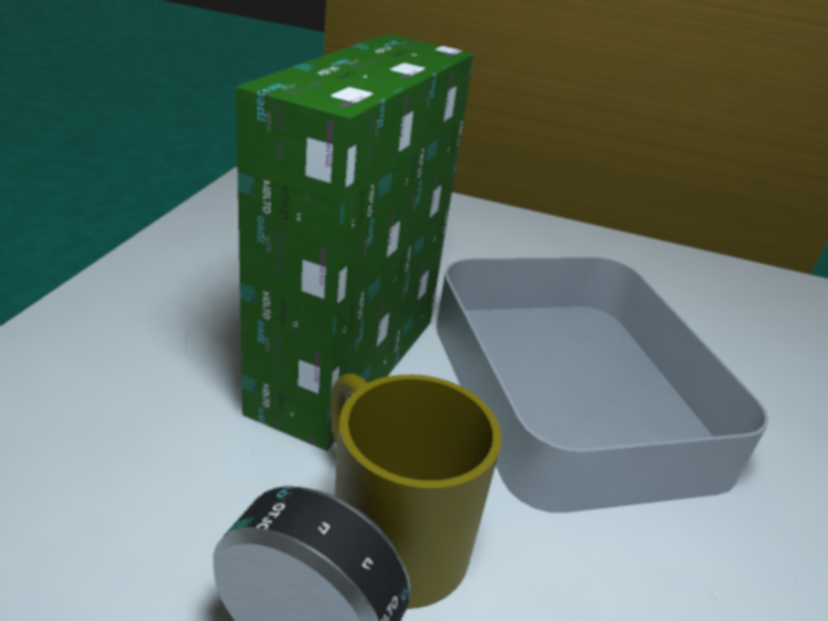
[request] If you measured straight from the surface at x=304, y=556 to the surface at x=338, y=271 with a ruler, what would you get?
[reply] 147 mm.
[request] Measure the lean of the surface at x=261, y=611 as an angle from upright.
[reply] 0°.
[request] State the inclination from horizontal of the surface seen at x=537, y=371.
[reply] 0°.
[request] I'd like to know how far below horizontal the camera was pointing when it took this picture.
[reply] 33°.
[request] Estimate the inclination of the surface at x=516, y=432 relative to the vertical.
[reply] 0°.
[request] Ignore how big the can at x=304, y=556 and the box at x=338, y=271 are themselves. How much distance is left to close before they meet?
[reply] 93 mm.
